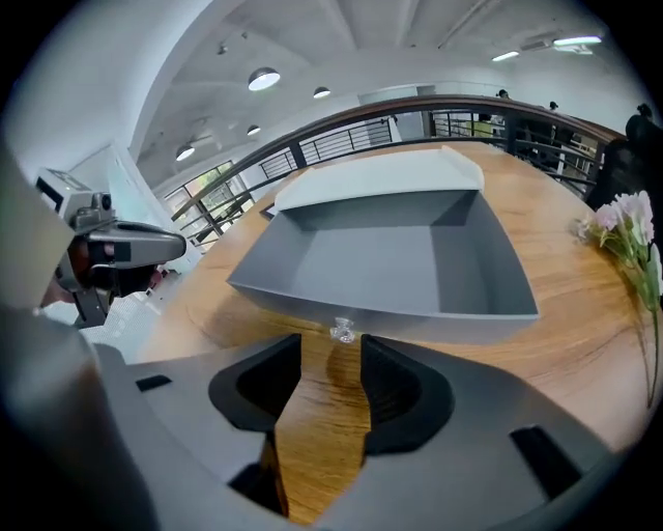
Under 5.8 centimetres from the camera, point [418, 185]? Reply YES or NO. NO
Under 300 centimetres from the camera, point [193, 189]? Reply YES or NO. NO
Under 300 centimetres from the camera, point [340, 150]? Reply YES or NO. NO
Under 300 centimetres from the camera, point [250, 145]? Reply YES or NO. NO
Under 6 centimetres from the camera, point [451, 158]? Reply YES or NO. NO
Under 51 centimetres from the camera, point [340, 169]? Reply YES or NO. YES
